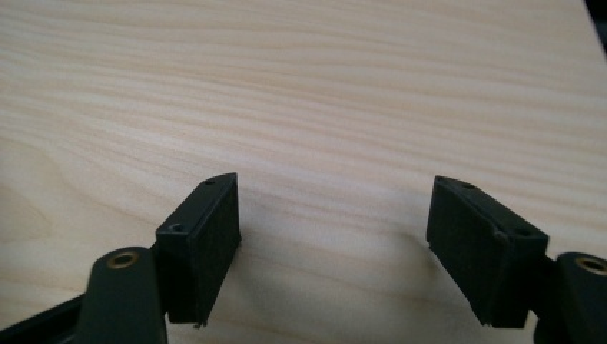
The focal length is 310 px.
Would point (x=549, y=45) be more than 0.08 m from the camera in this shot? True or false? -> true
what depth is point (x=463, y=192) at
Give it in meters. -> Point (x=463, y=192) sits about 0.078 m away.
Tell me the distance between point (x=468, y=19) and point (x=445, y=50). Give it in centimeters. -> It's about 3.6 cm.
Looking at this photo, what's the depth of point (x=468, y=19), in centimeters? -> Its depth is about 18.0 cm.
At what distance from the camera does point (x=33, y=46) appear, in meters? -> Looks like 0.150 m.
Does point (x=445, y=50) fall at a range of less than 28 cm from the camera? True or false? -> true
